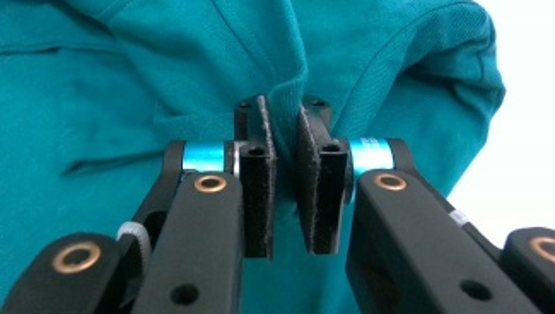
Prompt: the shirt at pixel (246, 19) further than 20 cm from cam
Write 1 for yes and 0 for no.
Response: 0

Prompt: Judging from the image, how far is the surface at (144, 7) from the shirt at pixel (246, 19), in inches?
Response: 1.9 in

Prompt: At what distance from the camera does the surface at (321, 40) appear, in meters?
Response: 0.148 m

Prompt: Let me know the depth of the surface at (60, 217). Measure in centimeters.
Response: 13.9 cm

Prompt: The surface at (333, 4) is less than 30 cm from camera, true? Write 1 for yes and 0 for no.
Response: 1

